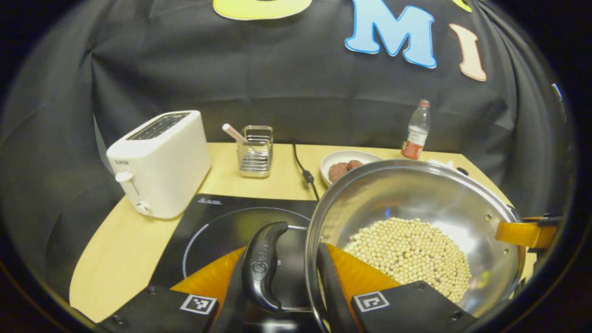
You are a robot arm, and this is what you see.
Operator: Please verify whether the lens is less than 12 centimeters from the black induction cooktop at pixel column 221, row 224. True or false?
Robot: false
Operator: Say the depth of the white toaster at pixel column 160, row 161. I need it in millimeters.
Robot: 257 millimeters
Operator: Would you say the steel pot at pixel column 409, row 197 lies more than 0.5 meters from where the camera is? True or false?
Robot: false
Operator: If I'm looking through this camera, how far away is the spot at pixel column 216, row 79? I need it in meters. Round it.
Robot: 0.47 meters
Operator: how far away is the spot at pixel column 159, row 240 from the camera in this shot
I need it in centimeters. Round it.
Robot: 26 centimeters
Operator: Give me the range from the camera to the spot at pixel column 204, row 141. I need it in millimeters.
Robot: 422 millimeters
